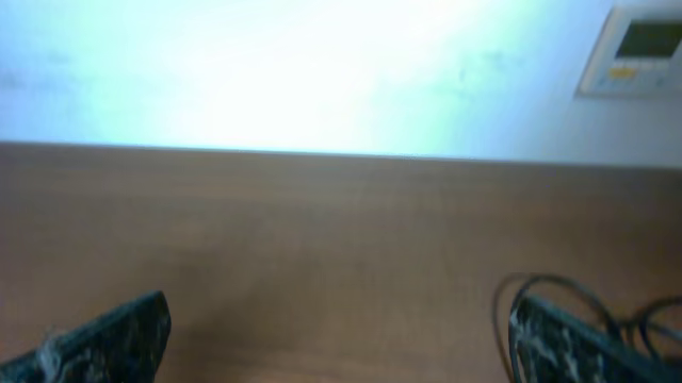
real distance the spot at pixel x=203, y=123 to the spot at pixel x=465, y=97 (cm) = 47.6
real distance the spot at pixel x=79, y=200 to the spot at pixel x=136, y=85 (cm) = 21.9
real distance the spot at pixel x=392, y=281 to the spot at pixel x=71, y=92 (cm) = 65.6
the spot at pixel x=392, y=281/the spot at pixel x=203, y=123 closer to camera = spot at pixel x=392, y=281
